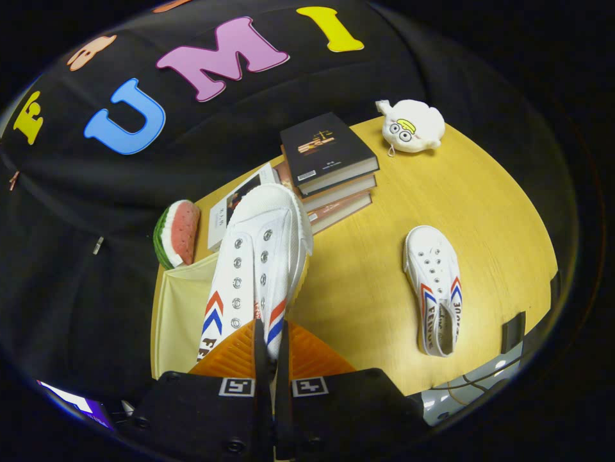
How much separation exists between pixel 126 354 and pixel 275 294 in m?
1.174

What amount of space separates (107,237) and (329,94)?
4.484 ft

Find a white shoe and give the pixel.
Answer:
(258, 256)

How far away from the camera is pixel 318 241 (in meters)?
0.457

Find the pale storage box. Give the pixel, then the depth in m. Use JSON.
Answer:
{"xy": [178, 314], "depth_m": 0.310}

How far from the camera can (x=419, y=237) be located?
0.320 m

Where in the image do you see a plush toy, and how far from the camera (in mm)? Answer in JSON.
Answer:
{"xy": [410, 126], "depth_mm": 416}

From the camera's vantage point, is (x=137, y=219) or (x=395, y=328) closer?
(x=395, y=328)

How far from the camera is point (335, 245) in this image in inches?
17.19

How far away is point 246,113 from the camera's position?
1.997 feet

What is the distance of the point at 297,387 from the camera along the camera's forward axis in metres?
0.058

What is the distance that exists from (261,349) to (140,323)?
1163 millimetres

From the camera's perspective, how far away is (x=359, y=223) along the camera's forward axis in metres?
0.442

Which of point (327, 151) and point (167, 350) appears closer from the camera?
point (167, 350)

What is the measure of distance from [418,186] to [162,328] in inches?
24.46

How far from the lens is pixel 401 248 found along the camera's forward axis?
0.376 meters

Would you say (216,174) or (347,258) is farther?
(216,174)

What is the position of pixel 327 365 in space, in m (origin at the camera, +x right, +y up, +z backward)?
(0.013, -0.072, -0.081)

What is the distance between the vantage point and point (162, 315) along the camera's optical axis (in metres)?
0.284

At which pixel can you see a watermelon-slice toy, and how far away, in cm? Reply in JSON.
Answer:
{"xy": [176, 233], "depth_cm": 54.2}

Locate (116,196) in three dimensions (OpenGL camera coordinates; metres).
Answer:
(-0.861, 0.200, -0.660)
